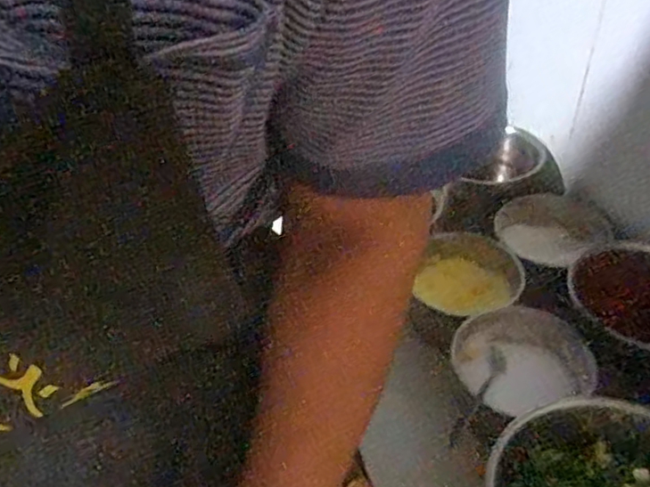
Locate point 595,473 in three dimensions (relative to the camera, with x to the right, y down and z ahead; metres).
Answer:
(0.201, 0.171, 0.466)

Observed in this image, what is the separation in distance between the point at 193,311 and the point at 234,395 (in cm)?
5.8

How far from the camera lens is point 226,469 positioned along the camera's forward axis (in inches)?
14.04

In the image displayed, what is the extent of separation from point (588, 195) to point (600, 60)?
0.489ft

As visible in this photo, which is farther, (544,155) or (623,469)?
(544,155)

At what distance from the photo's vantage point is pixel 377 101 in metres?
0.282

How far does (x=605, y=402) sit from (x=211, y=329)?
31.5 centimetres

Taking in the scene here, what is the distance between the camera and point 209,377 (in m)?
0.350

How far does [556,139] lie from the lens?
726 millimetres

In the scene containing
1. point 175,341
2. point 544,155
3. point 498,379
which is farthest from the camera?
point 544,155

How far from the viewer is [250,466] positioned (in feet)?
1.183

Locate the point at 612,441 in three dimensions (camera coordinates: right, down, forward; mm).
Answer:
(215, 148, 470)

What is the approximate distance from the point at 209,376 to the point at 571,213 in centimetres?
51.6

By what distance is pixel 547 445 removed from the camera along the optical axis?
484 millimetres

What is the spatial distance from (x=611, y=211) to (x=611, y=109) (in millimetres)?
111

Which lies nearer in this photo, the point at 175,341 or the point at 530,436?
the point at 175,341

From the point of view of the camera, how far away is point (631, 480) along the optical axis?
45.6cm

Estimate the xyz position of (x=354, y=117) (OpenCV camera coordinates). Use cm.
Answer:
(1.3, -5.7, 28.5)

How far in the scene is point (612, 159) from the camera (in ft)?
2.218

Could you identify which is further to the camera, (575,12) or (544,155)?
(544,155)

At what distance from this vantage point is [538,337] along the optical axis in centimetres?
57.6

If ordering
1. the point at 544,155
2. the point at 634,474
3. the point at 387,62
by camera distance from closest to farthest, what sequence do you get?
1. the point at 387,62
2. the point at 634,474
3. the point at 544,155

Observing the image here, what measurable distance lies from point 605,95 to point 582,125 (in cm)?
4.5
